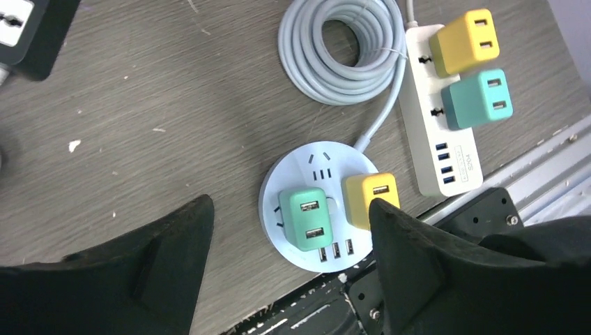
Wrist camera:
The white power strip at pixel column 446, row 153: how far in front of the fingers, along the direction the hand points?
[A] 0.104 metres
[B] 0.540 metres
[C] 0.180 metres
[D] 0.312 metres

[A] 0.104 metres

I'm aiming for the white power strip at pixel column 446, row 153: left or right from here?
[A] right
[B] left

[A] right

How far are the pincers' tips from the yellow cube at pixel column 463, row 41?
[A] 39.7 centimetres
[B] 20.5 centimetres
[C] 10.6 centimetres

[B] 20.5 centimetres

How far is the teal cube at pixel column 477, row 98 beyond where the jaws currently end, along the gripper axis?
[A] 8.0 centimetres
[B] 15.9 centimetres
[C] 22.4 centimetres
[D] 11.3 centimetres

[D] 11.3 centimetres

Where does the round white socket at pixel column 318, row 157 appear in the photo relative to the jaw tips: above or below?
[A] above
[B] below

[A] above

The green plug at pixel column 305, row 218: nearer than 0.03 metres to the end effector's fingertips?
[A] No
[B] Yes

[A] No

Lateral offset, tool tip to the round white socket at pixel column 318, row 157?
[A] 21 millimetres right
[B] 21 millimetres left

[A] 21 millimetres right

